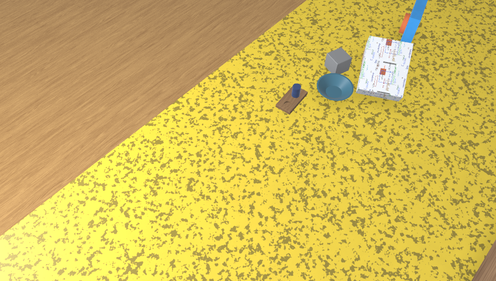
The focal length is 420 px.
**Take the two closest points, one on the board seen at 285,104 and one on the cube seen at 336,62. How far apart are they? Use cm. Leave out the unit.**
9.5

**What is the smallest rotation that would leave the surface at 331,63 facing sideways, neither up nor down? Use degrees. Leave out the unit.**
1

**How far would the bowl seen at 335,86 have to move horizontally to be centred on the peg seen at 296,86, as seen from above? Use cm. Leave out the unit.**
9.7

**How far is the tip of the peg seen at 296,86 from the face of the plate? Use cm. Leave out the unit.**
3.0

